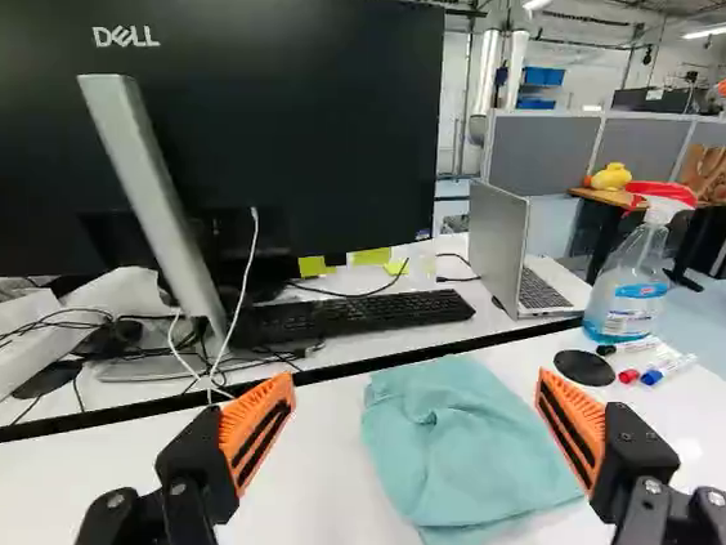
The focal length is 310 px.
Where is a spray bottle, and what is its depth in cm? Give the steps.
Pixel: (623, 311)
Edge pixels: (613, 342), (665, 183)
Size in the image = √((665 − 613)² + (342 − 183)²) = 167 px
True size ≈ 26.1 cm
Depth = focal length × true size ÷ size in the image = 310 × 26.1 ÷ 167 = 48.4 cm
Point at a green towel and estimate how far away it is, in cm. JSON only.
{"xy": [469, 460], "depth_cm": 32.9}
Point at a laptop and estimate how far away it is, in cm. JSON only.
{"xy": [532, 285], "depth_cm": 70.8}
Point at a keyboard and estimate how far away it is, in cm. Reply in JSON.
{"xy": [277, 324], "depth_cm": 54.8}
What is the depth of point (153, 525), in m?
0.102
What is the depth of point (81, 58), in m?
0.317
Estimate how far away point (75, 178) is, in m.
0.368
